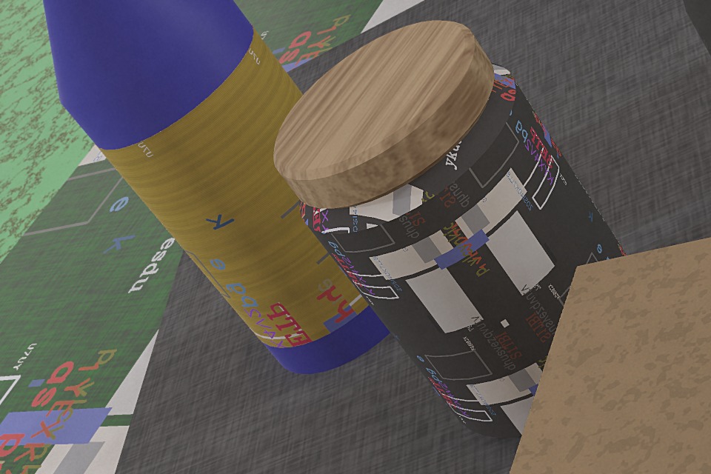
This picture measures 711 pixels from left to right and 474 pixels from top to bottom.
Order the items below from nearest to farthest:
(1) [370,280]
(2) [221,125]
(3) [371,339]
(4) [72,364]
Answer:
1. (1) [370,280]
2. (2) [221,125]
3. (3) [371,339]
4. (4) [72,364]

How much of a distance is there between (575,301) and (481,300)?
3.6 centimetres

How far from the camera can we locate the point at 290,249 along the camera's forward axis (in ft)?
1.668

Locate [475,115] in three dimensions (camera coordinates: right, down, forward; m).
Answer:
(0.033, -0.033, 0.394)

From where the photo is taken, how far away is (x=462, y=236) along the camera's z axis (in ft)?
1.303

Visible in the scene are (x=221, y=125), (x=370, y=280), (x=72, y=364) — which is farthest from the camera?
(x=72, y=364)

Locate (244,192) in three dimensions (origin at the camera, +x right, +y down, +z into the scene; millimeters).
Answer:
(-38, -15, 496)

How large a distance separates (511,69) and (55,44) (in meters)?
0.226

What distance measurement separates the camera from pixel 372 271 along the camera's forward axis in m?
0.410

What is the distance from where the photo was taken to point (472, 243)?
39.8 cm

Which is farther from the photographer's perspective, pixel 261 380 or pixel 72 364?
pixel 72 364

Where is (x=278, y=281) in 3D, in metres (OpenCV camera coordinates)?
(-0.028, 0.016, 0.515)

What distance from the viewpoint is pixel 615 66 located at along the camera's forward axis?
1.921 ft

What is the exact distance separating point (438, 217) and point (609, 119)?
0.608 ft

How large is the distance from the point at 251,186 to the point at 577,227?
127 mm

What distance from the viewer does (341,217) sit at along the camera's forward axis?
15.90 inches

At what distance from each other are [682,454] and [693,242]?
72 millimetres

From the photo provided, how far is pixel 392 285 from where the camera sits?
41.1 centimetres

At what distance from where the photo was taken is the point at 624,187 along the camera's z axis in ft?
1.698

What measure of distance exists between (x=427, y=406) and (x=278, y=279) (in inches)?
2.82

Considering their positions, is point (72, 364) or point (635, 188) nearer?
point (635, 188)

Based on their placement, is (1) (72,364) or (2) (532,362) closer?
(2) (532,362)

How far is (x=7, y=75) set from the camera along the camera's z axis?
375.4 cm
